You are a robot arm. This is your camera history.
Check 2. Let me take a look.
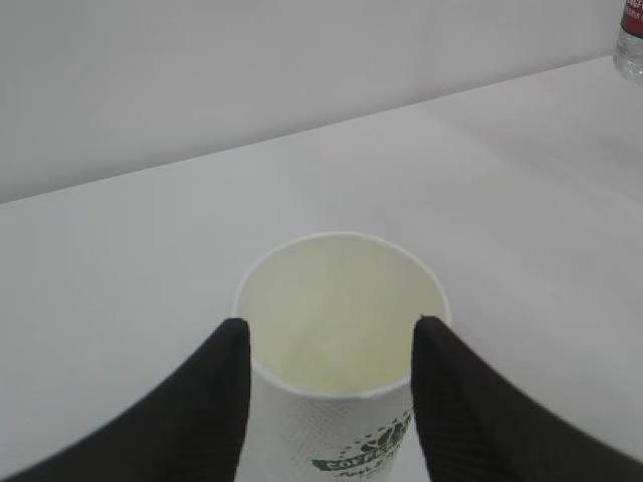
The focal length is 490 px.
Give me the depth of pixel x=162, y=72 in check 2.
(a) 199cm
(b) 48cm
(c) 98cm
b

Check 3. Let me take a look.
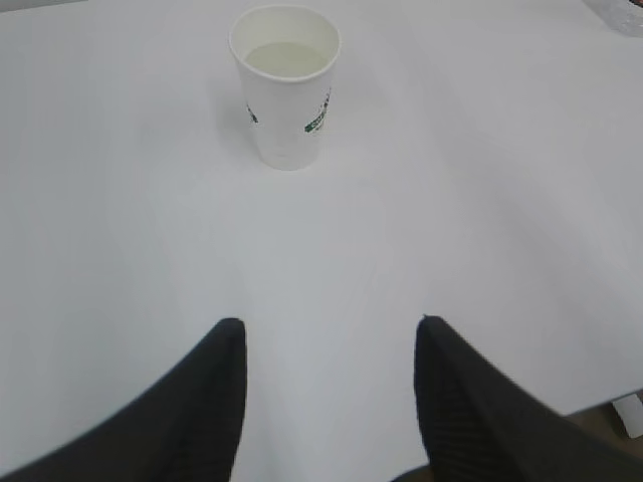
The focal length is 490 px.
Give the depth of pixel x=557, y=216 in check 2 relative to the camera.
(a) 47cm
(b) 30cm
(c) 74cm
a

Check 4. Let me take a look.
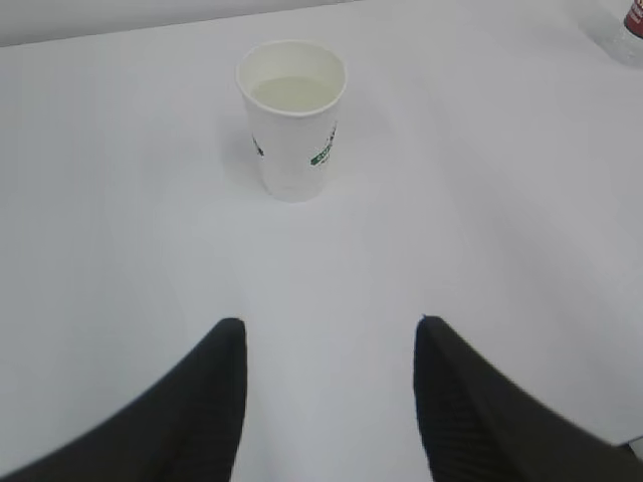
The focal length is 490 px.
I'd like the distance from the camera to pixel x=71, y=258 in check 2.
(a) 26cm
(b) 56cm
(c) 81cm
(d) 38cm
d

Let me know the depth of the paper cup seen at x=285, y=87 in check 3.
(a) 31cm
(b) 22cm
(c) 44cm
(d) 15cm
a

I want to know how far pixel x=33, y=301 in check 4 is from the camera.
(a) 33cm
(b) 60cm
a

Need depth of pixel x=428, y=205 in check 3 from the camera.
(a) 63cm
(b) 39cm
b

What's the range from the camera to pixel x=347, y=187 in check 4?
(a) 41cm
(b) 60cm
a

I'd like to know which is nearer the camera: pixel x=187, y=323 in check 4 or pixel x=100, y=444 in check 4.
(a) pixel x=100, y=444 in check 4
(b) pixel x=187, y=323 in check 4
a

